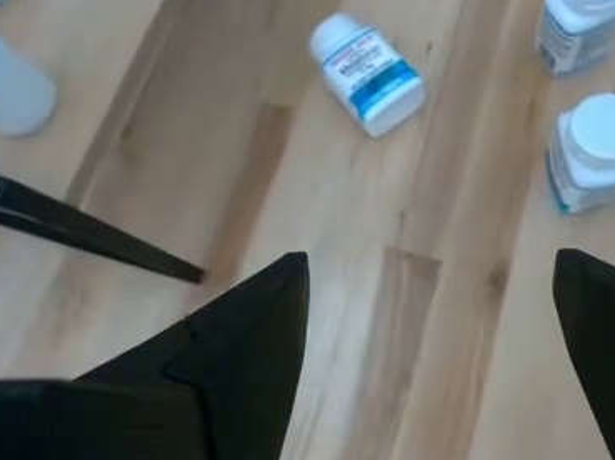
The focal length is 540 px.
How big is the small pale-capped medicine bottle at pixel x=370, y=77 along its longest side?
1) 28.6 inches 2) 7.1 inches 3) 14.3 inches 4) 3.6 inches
4
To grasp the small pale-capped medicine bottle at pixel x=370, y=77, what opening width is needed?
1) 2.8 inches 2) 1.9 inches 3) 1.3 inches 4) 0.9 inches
2
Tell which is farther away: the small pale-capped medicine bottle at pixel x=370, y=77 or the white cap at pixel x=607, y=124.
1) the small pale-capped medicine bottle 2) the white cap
1
